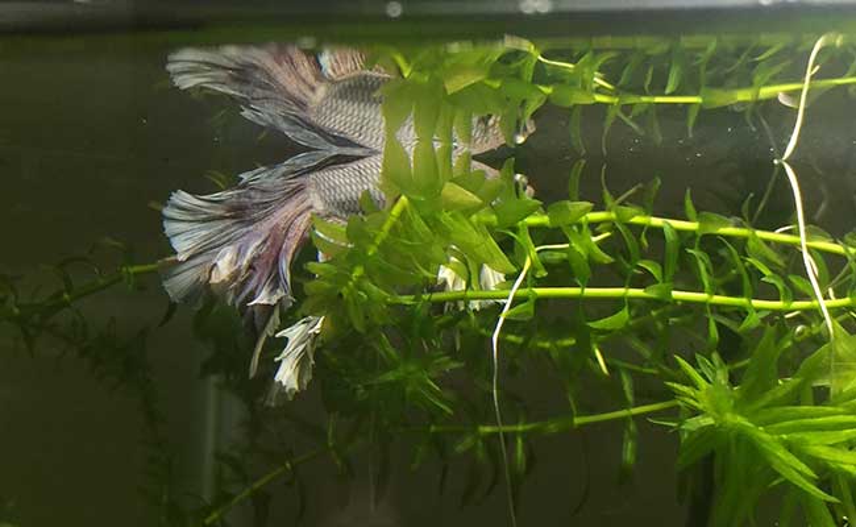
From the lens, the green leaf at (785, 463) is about 16 centimetres away.
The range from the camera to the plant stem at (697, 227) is 19 centimetres.
